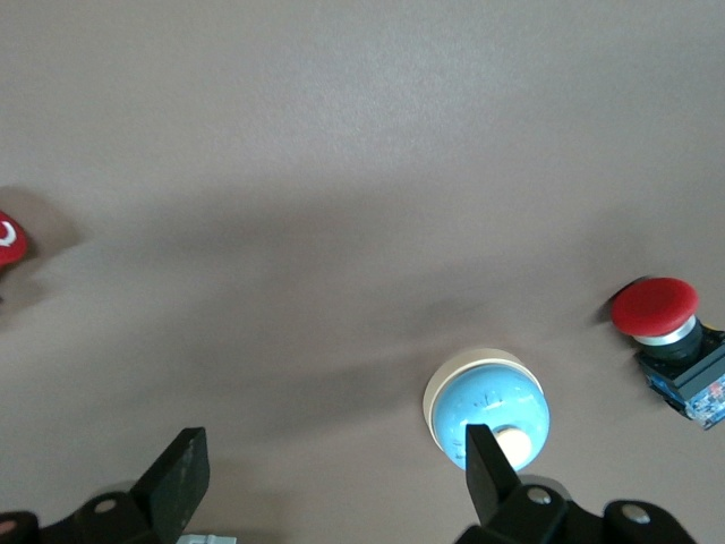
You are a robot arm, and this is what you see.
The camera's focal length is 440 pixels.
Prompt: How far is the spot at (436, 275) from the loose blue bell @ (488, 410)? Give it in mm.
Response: 69 mm

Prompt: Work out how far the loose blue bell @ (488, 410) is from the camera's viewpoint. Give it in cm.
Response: 20.7 cm

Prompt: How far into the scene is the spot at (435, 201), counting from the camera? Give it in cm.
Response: 21.1 cm

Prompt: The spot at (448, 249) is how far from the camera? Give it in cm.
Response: 21.8 cm

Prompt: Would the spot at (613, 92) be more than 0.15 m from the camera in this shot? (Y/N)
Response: Y

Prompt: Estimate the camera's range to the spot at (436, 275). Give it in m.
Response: 0.221 m

